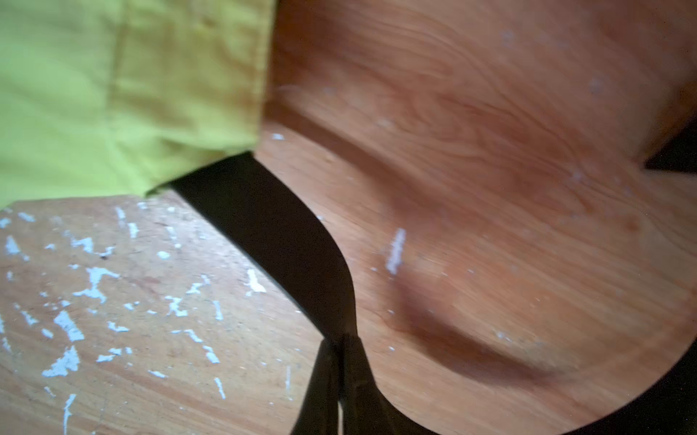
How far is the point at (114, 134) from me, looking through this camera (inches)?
2.3 inches.
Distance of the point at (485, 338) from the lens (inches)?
6.3 inches.
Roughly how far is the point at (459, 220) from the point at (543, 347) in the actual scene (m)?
0.106 meters.
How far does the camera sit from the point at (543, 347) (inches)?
6.4 inches.
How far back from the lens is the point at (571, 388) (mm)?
171 millimeters.
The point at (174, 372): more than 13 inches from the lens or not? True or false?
False.
